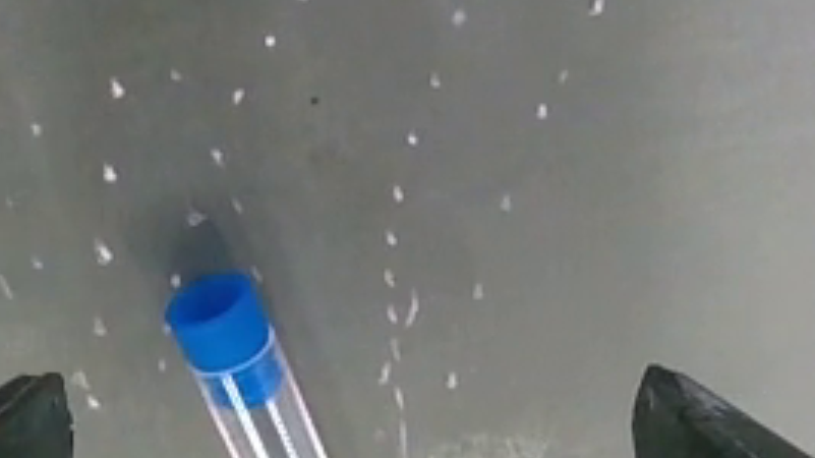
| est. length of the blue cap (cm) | 1.9 |
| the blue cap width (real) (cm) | 1.2 |
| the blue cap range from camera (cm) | 16.3 |
